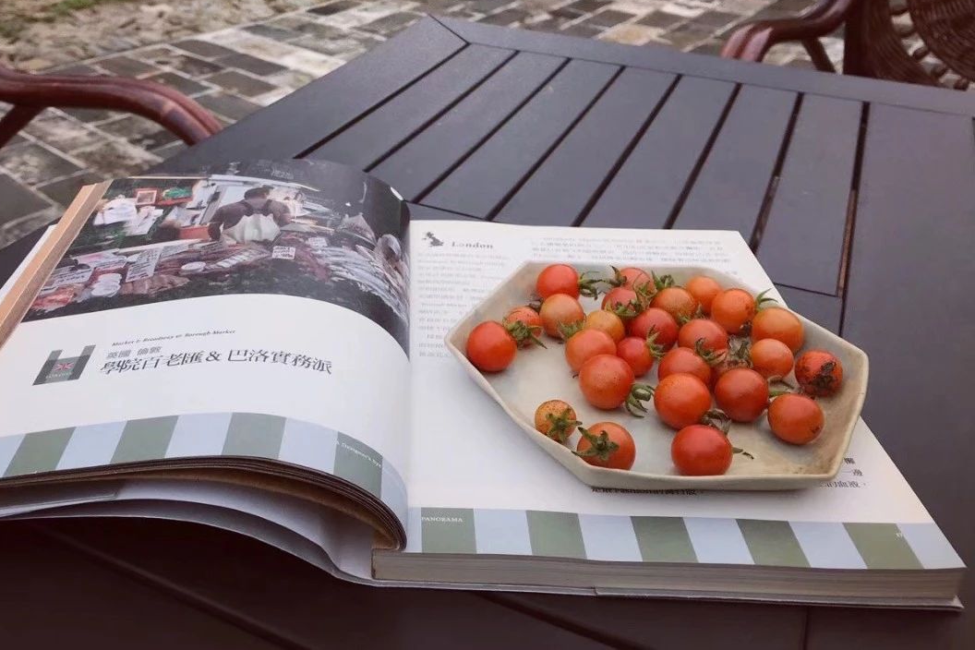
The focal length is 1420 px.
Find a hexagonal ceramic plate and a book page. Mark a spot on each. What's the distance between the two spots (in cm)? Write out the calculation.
Hexagonal ceramic plate: pixel (651, 430), depth ~ 43.6 cm
Book page: pixel (524, 476), depth ~ 43.0 cm
Difference in the image plane ~ 4.2 cm
Depth difference = 43.6 - 43.0 = 0.6 cm
Distance = sqrt(difference in the image plane**2 + depth difference**2) = sqrt(4.2**2 + 0.6**2) = 4.2 cm
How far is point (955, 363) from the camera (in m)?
0.468
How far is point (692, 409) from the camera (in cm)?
43.3
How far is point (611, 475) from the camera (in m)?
0.422
